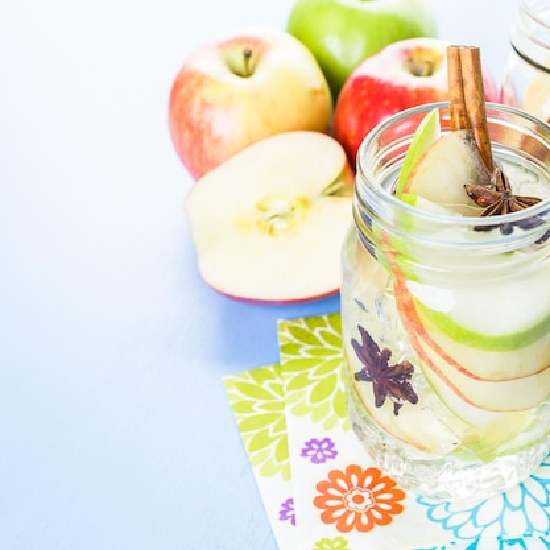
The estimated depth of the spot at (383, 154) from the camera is 0.507 m.
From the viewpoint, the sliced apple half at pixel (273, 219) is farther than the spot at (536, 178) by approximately 0.112 m.
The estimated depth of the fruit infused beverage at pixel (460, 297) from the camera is 0.479 m.
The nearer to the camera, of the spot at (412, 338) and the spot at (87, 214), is the spot at (412, 338).
